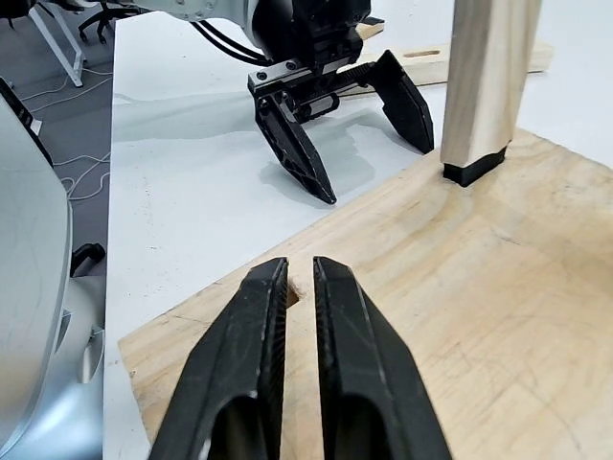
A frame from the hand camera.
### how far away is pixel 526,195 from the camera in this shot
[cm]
15.5

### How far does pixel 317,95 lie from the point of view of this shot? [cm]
20.4

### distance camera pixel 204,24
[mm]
247

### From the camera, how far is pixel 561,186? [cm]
15.5

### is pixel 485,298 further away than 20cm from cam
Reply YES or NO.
NO

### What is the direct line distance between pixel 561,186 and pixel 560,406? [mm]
115

